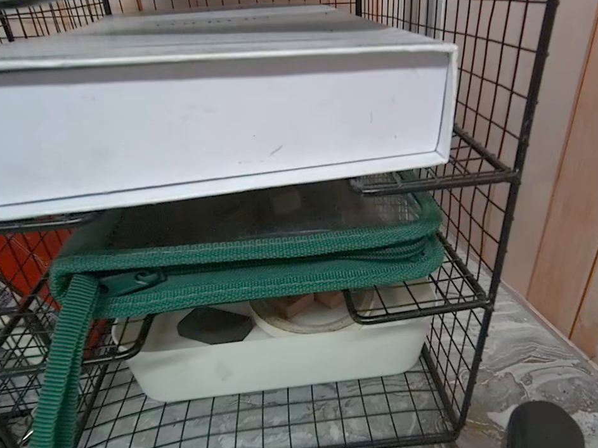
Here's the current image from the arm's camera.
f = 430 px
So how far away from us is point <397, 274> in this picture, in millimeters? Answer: Maybe 194mm.
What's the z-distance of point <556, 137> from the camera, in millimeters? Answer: The depth is 331mm.
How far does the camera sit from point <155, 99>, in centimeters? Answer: 14.9cm, roughly.
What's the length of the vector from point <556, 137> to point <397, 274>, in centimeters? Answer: They're about 23.1cm apart.
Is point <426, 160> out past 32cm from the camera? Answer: No.
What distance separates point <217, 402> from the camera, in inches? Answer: Its depth is about 10.6in.
